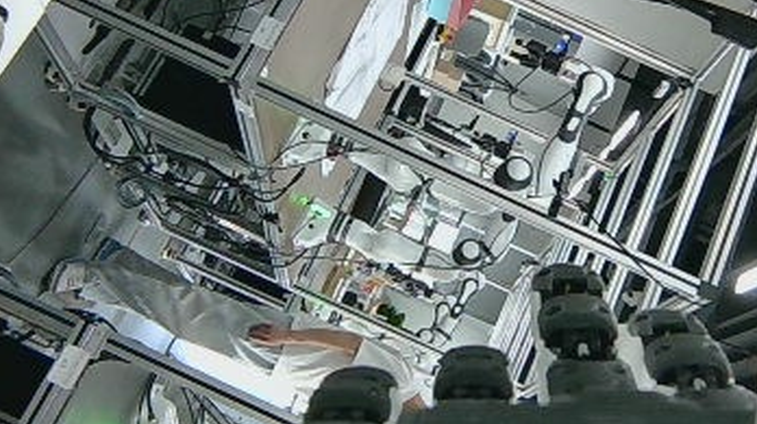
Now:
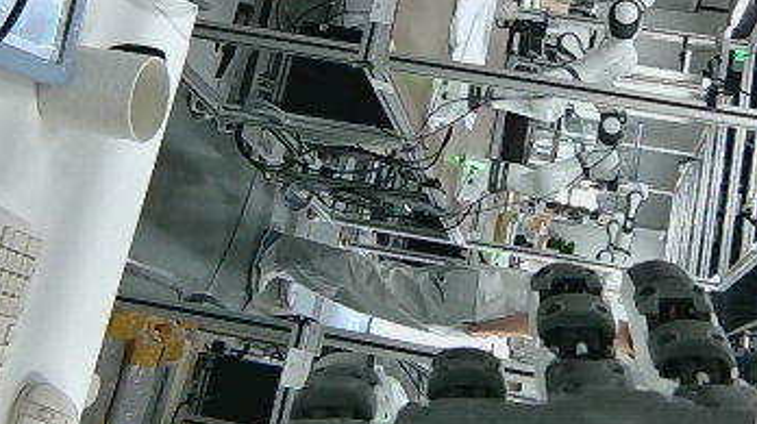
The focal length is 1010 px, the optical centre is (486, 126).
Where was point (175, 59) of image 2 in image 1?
[21, 22]
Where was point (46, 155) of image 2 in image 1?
out of view
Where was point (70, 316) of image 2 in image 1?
out of view
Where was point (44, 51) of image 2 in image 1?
out of view
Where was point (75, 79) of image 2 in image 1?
out of view
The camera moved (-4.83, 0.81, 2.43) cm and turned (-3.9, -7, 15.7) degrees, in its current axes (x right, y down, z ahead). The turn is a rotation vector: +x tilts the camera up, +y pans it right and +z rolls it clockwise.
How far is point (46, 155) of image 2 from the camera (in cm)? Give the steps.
In image 1: out of view, so can't triangulate
Depth ≈ 97.7 cm
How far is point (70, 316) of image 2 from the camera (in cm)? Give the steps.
In image 1: out of view, so can't triangulate
Depth ≈ 107.9 cm
